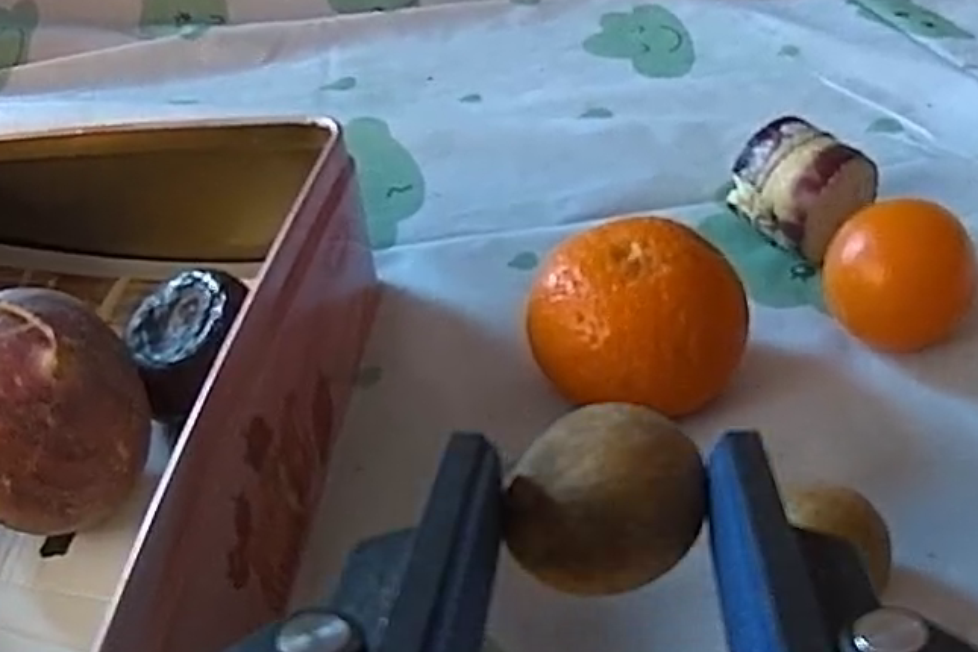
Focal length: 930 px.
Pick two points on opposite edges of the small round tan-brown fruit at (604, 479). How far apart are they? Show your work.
Actual span ≈ 2.6 cm
Edges: (604, 404), (604, 593)
Apparent span = 593 - 404 = 189 px
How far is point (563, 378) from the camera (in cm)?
18.7
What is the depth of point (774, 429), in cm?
19.1
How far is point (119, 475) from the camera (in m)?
0.157
